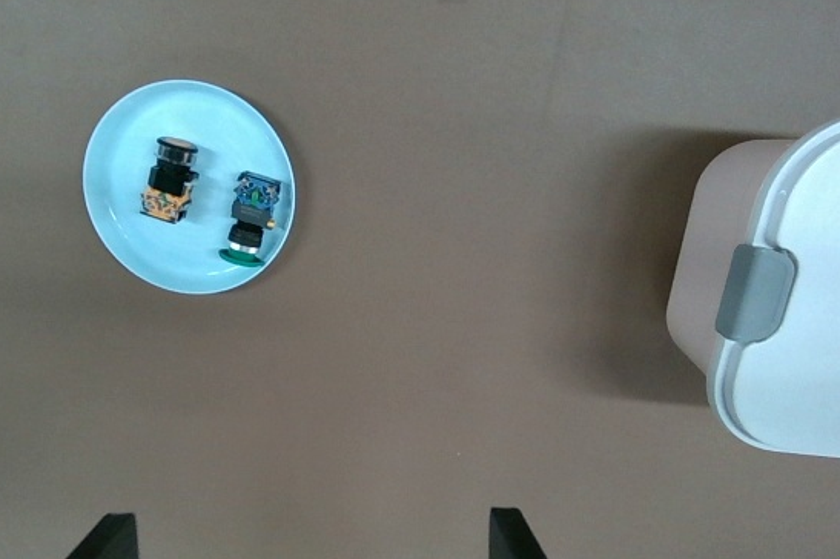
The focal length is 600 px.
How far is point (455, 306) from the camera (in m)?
0.56
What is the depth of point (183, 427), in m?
0.60
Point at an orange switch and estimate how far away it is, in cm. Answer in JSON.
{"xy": [169, 183], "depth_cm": 49.8}
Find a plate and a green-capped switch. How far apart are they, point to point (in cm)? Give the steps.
Plate: pixel (131, 240), depth ≈ 54.3 cm
Green-capped switch: pixel (254, 212), depth ≈ 50.3 cm
Gap in the image plane ≈ 12.1 cm
Depth gap = 54.3 − 50.3 = 4.0 cm
Total distance = √(gap in the image plane² + depth gap²) = √(12.1² + 4.0²) = 12.7 cm
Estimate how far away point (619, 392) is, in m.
0.58
